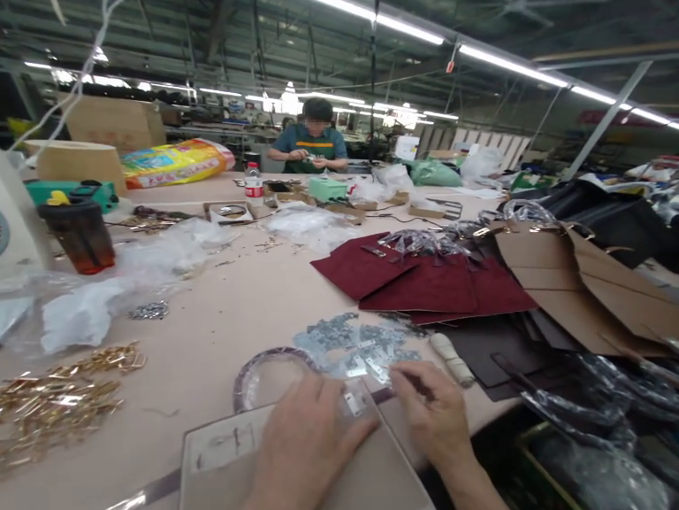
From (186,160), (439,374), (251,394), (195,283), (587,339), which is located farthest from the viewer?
(186,160)

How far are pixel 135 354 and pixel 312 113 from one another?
1.91m

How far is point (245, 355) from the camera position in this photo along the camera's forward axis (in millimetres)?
484

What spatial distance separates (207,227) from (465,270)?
74.2 centimetres

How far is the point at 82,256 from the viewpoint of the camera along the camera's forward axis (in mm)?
633

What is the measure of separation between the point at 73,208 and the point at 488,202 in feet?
6.07

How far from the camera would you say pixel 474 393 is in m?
0.44

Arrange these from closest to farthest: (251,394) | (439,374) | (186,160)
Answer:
1. (439,374)
2. (251,394)
3. (186,160)

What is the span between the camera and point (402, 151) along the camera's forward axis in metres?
2.32

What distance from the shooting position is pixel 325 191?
43.89 inches

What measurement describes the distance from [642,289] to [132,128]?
2.49 meters

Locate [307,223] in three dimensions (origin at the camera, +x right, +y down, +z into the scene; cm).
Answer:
(-10.6, -14.3, 93.1)

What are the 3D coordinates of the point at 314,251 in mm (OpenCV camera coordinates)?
(-71, -16, 815)

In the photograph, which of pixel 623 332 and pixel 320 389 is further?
pixel 623 332

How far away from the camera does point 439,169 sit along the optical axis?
182.9 centimetres

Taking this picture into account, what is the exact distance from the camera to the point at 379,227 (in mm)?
1031

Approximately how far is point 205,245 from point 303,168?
4.565ft

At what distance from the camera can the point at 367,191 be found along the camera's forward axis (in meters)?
1.26

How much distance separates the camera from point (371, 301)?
608 millimetres

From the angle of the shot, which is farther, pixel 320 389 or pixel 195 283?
pixel 195 283

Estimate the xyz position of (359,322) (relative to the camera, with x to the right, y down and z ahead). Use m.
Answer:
(0.041, 0.173, 0.557)

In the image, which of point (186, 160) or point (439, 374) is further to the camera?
point (186, 160)

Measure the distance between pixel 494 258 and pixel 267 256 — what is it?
0.59 m
